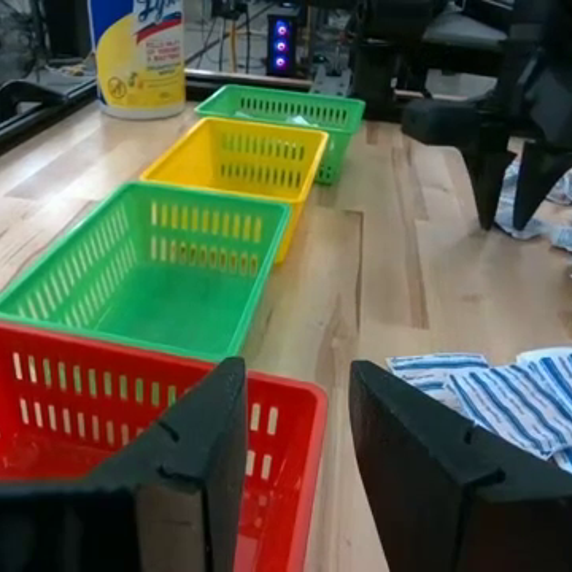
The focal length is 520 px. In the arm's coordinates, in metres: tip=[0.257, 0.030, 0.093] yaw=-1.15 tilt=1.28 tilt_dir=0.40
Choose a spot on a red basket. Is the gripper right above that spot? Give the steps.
Red basket: at (26, 399)
Going straight down, the gripper lands at: (277, 551)
Gap right in the image ≈ -0.115 m
Gap up in the image ≈ 0.091 m
Image right, in the arm's axes = (cos(yaw), sin(yaw)) = (cos(-1.15), sin(-1.15)) = (0.408, -0.913)
Image up, in the arm's axes = (-sin(yaw), cos(yaw)) = (0.913, 0.408)
Move = gap right * image right + gap up * image up = -0.115 * (0.408, -0.913) + 0.091 * (0.913, 0.408) = (0.036, 0.142) m
Target = tip + move = (0.257, 0.030) + (0.036, 0.142) = (0.293, 0.172) m
Distance to move = sqrt(0.036^2 + 0.142^2) = 0.146 m
Lined up (within 0.02 m)? 0.146 >= 0.02, so no
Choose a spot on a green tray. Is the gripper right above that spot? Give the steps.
Green tray: at (146, 283)
Going straight down, the gripper lands at: (277, 551)
Gap right in the image ≈ -0.081 m
Gap up in the image ≈ 0.221 m
Image right, in the arm's axes = (cos(yaw), sin(yaw)) = (cos(-1.15), sin(-1.15)) = (0.408, -0.913)
Image up, in the arm's axes = (-sin(yaw), cos(yaw)) = (0.913, 0.408)
Move = gap right * image right + gap up * image up = -0.081 * (0.408, -0.913) + 0.221 * (0.913, 0.408) = (0.169, 0.164) m
Target = tip + move = (0.257, 0.030) + (0.169, 0.164) = (0.426, 0.194) m
Distance to move = sqrt(0.169^2 + 0.164^2) = 0.235 m
Lined up (within 0.02 m)? 0.235 >= 0.02, so no
